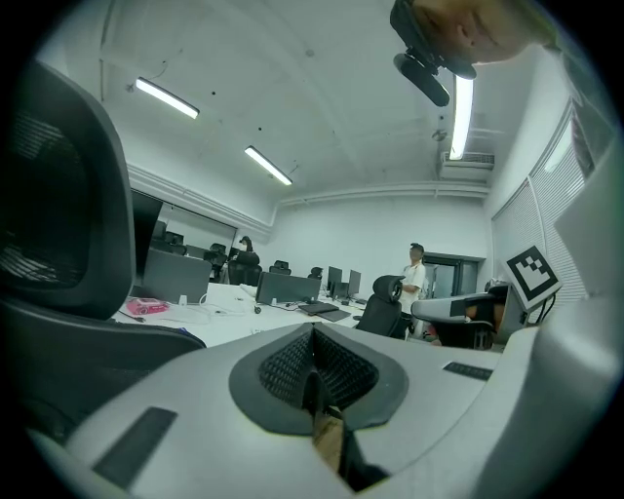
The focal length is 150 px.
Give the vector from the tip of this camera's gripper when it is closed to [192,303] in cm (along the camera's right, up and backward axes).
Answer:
(-64.8, -22.8, -53.7)

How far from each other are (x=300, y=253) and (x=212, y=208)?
2.399 m

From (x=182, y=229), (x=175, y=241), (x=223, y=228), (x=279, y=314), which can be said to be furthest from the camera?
(x=223, y=228)

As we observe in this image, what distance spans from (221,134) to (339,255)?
11.750ft

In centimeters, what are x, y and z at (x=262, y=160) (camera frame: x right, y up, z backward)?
(-88.5, 167.1, -237.6)

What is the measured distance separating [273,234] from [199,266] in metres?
3.755

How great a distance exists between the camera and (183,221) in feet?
9.255

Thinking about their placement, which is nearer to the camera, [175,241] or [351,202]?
[175,241]

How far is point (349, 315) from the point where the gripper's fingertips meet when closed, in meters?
1.281

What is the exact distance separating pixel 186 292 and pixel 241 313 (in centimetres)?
32.4

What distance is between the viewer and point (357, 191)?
112.10 inches

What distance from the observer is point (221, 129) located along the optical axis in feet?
7.061

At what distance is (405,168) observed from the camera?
246.8cm

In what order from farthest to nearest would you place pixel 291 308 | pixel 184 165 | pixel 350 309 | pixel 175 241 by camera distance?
pixel 184 165 → pixel 175 241 → pixel 350 309 → pixel 291 308

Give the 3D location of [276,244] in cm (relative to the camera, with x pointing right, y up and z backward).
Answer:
(-100.1, 21.4, -417.0)

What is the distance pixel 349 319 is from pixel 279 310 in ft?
1.916

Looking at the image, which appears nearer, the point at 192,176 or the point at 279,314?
the point at 279,314

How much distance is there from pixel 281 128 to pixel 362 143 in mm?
1514

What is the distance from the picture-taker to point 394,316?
0.620 meters

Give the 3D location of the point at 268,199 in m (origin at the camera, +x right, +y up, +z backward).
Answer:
(-1.210, 1.489, -3.976)

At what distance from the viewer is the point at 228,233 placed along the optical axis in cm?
378.7

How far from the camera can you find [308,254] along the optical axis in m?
3.499

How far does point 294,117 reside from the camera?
2.002 metres

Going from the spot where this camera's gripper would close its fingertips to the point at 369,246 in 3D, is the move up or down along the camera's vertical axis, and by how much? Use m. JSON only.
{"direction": "up", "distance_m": 0.162}

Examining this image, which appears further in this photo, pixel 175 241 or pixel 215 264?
pixel 215 264

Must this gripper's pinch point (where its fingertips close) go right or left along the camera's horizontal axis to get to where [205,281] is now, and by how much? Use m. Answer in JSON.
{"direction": "left", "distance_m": 0.591}

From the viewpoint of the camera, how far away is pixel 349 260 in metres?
2.942
